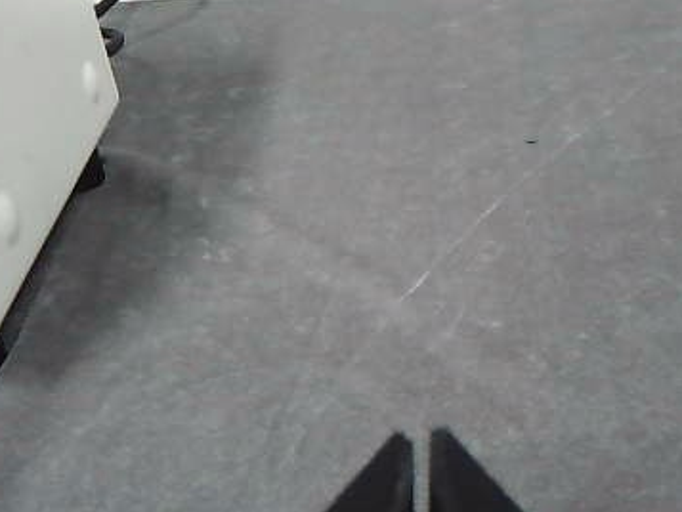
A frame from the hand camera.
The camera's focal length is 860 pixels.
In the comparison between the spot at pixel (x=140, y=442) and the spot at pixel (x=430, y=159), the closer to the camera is the spot at pixel (x=140, y=442).
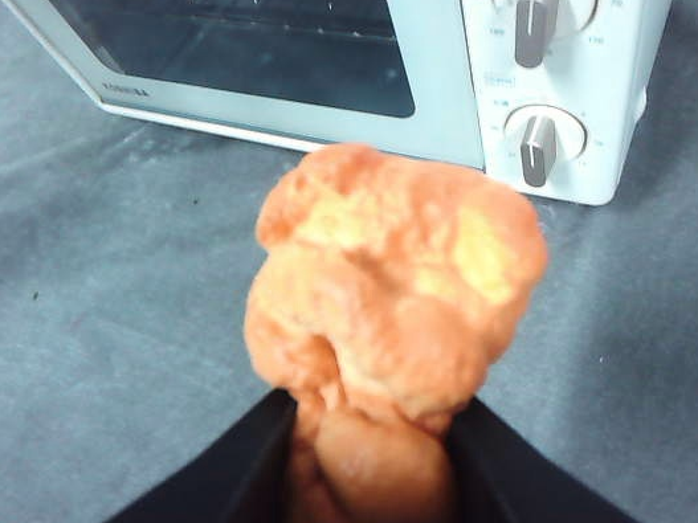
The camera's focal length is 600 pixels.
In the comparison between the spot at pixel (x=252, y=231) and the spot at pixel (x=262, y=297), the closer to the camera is the spot at pixel (x=262, y=297).
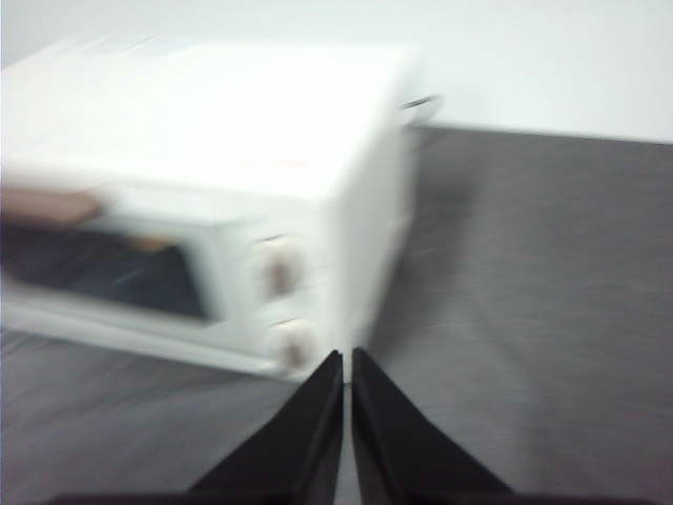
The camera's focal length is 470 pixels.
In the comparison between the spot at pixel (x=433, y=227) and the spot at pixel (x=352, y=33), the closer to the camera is the spot at pixel (x=433, y=227).
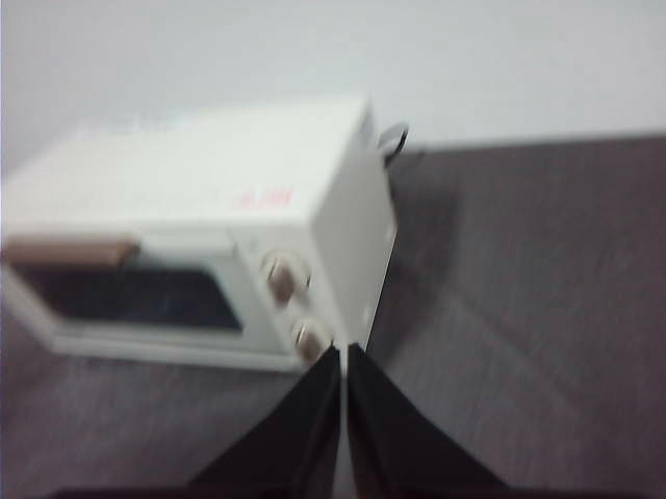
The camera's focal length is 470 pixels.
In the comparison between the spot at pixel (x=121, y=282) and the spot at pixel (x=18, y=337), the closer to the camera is the spot at pixel (x=121, y=282).
